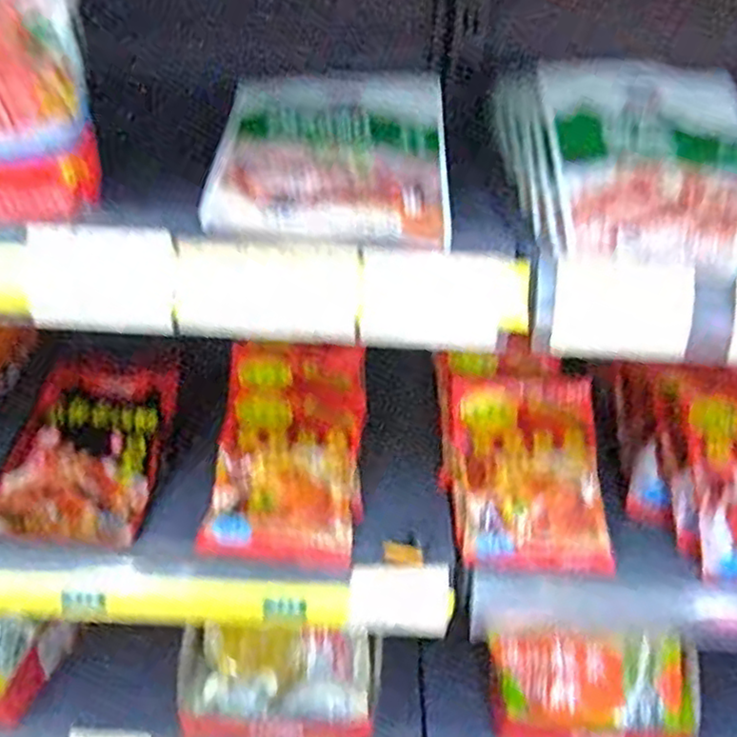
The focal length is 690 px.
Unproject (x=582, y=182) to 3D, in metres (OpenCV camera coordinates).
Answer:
(0.118, -0.102, 0.379)

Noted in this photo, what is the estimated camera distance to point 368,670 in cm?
62.9

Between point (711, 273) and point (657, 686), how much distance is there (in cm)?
44.0

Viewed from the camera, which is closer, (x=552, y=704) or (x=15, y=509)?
(x=15, y=509)

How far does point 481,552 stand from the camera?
0.49 metres

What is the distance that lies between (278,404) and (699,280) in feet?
1.06

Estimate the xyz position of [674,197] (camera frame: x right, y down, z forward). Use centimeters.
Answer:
(16.7, -9.3, 37.5)

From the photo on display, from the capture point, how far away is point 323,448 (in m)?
0.52

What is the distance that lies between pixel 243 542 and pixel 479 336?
0.786 ft

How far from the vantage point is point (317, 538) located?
0.49 metres

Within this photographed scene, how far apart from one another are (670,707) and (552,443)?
11.93 inches

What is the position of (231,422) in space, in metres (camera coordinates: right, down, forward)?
(-0.107, 0.042, 0.538)

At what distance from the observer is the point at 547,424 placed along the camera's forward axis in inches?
20.72

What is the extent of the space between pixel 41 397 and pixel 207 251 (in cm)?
30.5

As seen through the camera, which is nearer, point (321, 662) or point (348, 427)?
point (348, 427)

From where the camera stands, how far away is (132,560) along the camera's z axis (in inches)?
18.84

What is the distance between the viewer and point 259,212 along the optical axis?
35.2cm

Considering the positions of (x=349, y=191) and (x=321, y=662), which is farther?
(x=321, y=662)

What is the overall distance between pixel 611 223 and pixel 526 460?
208 millimetres

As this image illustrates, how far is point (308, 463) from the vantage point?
20.09 inches

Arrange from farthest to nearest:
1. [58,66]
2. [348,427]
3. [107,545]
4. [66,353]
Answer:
[66,353]
[348,427]
[107,545]
[58,66]

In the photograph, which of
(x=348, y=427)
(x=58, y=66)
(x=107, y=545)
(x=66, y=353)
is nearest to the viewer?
(x=58, y=66)

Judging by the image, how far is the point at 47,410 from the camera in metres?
0.56
